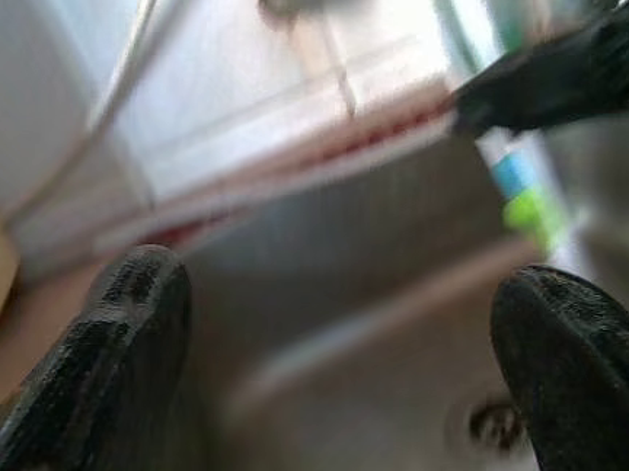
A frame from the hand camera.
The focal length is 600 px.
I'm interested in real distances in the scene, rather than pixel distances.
The vector from pixel column 370, row 306 to pixel column 204, row 103 has a length of 219 mm.
Relative to the camera, pixel column 370, row 306 sits at a depth of 491 mm.
The camera sees pixel column 204, row 103 at a depth of 494 mm.
Pixel column 367, row 76 appears at a camera distance of 525 mm.
From the lens, pixel column 369, row 319 is about 491 mm away.
